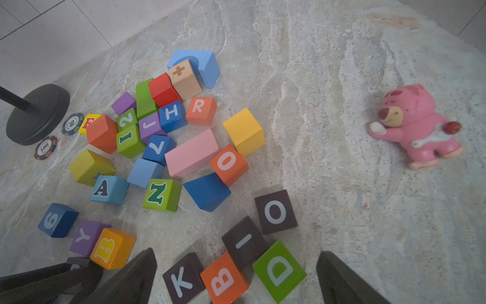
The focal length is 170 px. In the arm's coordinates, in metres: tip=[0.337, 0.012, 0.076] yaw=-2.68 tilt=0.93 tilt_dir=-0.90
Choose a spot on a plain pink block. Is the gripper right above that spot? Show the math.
Plain pink block: at (186, 158)
Where the gripper would land: (252, 255)
Offset right in the image: about -0.070 m
Offset up in the image: about 0.088 m
Image right, in the arm's axes = (cos(yaw), sin(yaw)) = (cos(-2.68), sin(-2.68)) = (-0.895, -0.445)
Image up, in the arm's axes = (-sin(yaw), cos(yaw)) = (0.445, -0.895)
Move = offset right * image right + offset up * image up = -0.070 * (-0.895, -0.445) + 0.088 * (0.445, -0.895) = (0.102, -0.048) m
New position = tip + move = (0.337, 0.012) + (0.102, -0.048) = (0.439, -0.036) m
Length of the move = sqrt(0.102^2 + (-0.048)^2) = 0.113 m
Lined up (within 0.02 m)? 0.113 >= 0.02, so no
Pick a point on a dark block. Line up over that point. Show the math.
Dark block: at (245, 243)
Where the gripper would land: (252, 255)
Offset right in the image: about -0.006 m
Offset up in the image: about 0.008 m
Image right, in the arm's axes = (cos(yaw), sin(yaw)) = (cos(-2.68), sin(-2.68)) = (-0.895, -0.445)
Image up, in the arm's axes = (-sin(yaw), cos(yaw)) = (0.445, -0.895)
Move = offset right * image right + offset up * image up = -0.006 * (-0.895, -0.445) + 0.008 * (0.445, -0.895) = (0.009, -0.004) m
New position = tip + move = (0.337, 0.012) + (0.009, -0.004) = (0.346, 0.008) m
Length of the move = sqrt(0.009^2 + (-0.004)^2) = 0.010 m
Lined up before the move (within 0.02 m)? 0.010 < 0.02, so yes
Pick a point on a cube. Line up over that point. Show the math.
Cube: at (56, 223)
Where the gripper would land: (252, 255)
Offset right in the image: about -0.232 m
Offset up in the image: about 0.028 m
Image right, in the arm's axes = (cos(yaw), sin(yaw)) = (cos(-2.68), sin(-2.68)) = (-0.895, -0.445)
Image up, in the arm's axes = (-sin(yaw), cos(yaw)) = (0.445, -0.895)
Move = offset right * image right + offset up * image up = -0.232 * (-0.895, -0.445) + 0.028 * (0.445, -0.895) = (0.220, 0.078) m
New position = tip + move = (0.337, 0.012) + (0.220, 0.078) = (0.557, 0.090) m
Length of the move = sqrt(0.220^2 + 0.078^2) = 0.233 m
Lined up before the move (within 0.02 m)? 0.233 >= 0.02, so no
